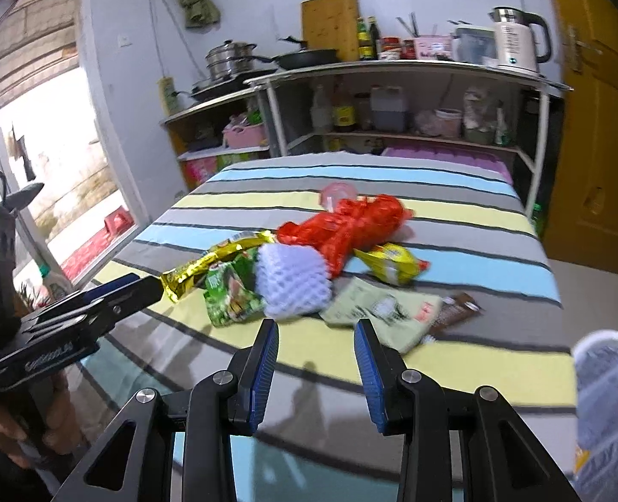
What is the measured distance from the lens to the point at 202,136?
125.8 centimetres

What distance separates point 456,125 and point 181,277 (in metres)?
1.15

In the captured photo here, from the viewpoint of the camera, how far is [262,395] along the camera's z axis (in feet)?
0.26

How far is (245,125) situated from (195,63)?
2.606 feet

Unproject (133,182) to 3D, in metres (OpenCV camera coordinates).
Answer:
(-0.937, -0.376, 1.151)

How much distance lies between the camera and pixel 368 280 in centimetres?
22.6

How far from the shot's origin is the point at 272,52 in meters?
1.16

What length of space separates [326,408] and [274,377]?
0.04 metres

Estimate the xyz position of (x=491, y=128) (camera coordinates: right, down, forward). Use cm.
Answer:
(75.0, -52.0, 80.8)

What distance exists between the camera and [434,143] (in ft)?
3.36

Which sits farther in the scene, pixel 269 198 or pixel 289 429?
pixel 269 198

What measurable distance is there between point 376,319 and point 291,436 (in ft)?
0.31

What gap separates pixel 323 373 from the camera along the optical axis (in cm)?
16.3

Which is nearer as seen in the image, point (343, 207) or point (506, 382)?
point (506, 382)

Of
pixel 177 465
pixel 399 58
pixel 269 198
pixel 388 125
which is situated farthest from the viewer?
pixel 388 125

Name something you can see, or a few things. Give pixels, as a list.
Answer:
- pale green packet (380,312)
- foam net (292,283)
- bag (615,424)

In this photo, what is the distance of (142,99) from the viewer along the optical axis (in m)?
1.00

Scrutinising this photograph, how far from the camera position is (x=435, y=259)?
0.23m
